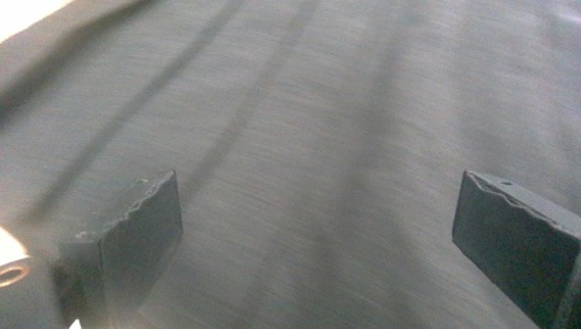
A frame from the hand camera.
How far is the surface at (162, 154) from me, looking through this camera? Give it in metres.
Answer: 0.184
